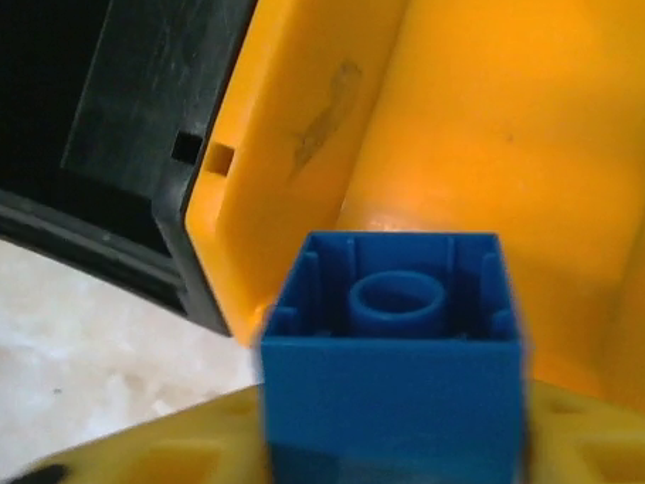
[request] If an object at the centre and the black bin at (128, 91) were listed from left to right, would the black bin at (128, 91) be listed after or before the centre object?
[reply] before
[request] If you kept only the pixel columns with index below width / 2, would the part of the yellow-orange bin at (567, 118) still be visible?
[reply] no
